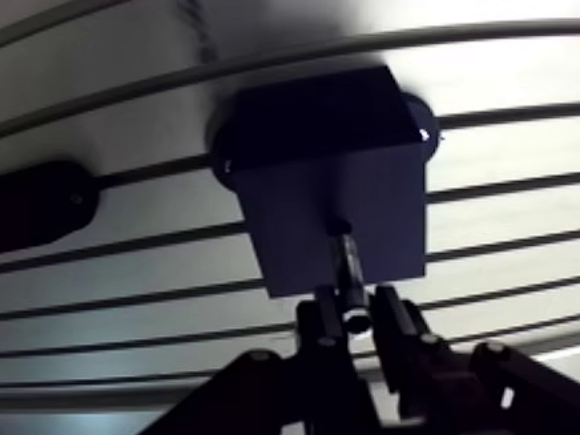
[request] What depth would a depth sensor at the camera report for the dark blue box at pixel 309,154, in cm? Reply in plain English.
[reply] Around 18.7cm.
